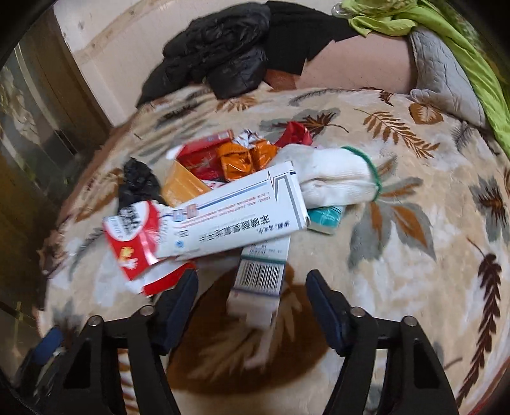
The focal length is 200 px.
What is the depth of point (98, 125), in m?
0.72
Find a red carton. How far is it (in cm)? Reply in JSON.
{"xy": [197, 156], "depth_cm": 22.0}
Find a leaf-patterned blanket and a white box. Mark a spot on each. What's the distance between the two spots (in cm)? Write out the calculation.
Leaf-patterned blanket: at (381, 264), depth ≈ 14.3 cm
White box: at (261, 206), depth ≈ 13.8 cm
Gap across the image ≈ 11.9 cm
Depth gap = 14.3 − 13.8 = 0.5 cm
Total distance = √(gap across the image² + depth gap²) = √(11.9² + 0.5²) = 11.9 cm
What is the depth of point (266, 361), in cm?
12.0
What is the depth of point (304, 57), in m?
0.38
